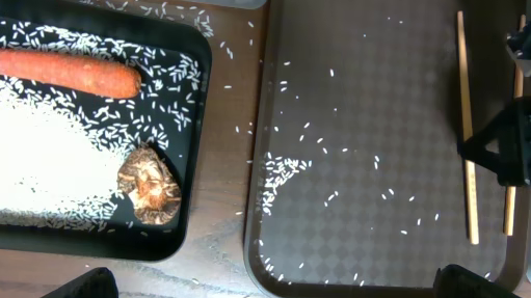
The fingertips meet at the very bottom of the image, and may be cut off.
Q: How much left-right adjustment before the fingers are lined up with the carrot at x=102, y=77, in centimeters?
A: Roughly 14 cm to the left for the carrot at x=102, y=77.
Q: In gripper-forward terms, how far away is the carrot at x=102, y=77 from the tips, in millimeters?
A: 193 mm or so.
